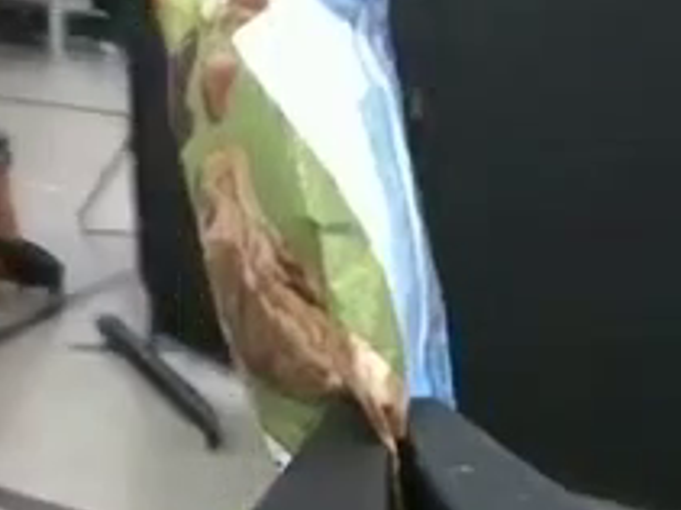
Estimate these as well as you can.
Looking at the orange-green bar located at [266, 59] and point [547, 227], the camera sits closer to the orange-green bar located at [266, 59].
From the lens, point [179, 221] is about 2.70 m away.
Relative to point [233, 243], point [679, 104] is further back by 1.82 m.
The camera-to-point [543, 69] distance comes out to 2.03 m.
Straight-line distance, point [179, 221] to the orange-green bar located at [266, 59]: 2.62 m.
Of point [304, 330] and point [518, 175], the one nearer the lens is point [304, 330].
